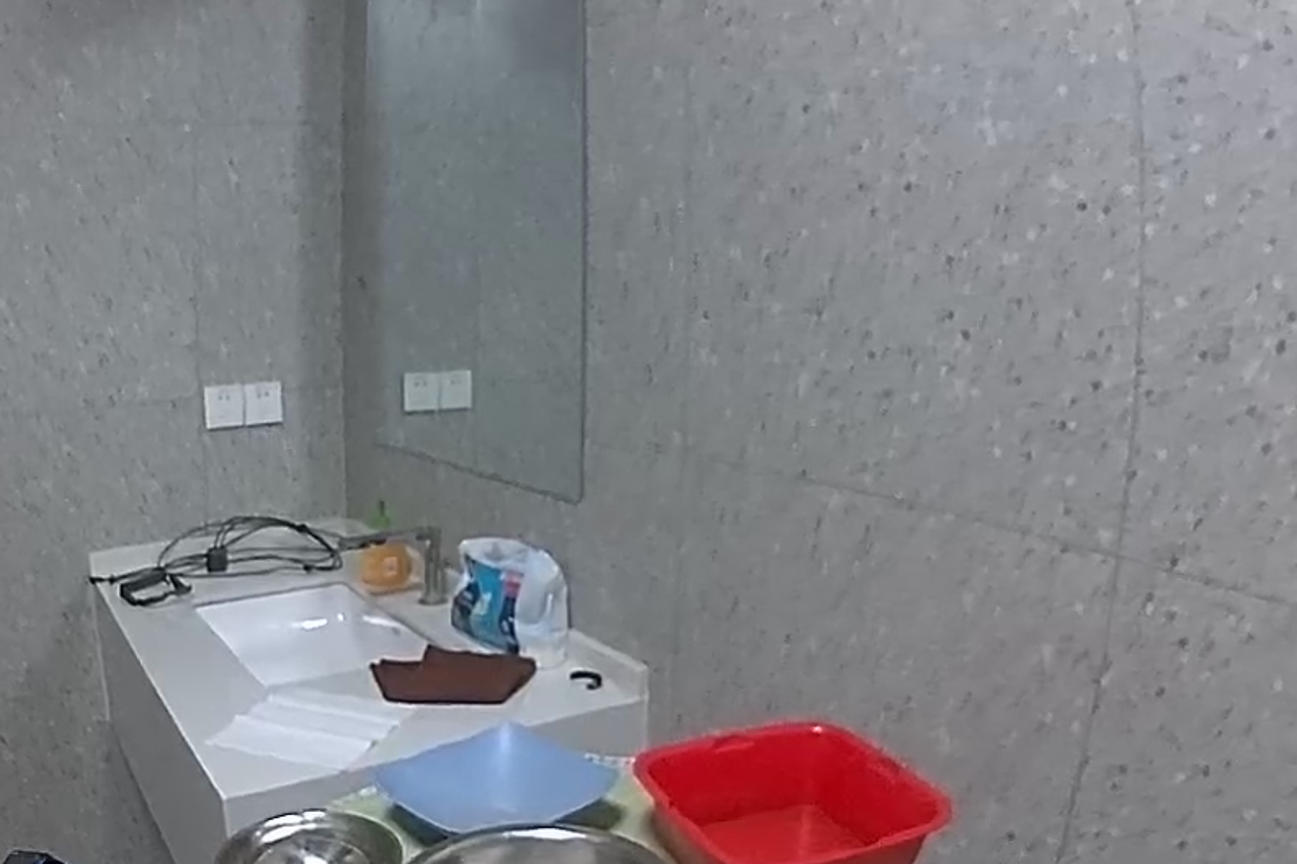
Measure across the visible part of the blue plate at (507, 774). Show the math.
Actual span ≈ 18.8 cm
Edge pixels: (384, 791), (603, 764)
Span in pixels = √((603 − 384)² + (791 − 764)²) = 221 px
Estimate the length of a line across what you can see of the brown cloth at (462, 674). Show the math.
Actual span ≈ 20.3 cm
Edge pixels: (374, 673), (529, 676)
Span in pixels = √((529 − 374)² + (676 − 673)²) = 155 px
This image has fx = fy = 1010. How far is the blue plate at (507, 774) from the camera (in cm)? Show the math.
Distance = focal length × actual span / span in pixels = 1010 × 18.8 / 221 = 85.9 cm
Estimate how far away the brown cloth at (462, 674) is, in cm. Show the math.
Distance = focal length × actual span / span in pixels = 1010 × 20.3 / 155 = 132.3 cm
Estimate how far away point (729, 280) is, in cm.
108.5
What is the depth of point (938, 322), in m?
0.860
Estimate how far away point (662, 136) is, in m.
1.138
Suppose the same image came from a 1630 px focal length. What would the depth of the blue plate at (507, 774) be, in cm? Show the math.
Distance = focal length × actual span / span in pixels = 1630 × 18.8 / 221 = 138.7 cm
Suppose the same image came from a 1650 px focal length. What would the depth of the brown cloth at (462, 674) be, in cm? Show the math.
Distance = focal length × actual span / span in pixels = 1650 × 20.3 / 155 = 216.1 cm
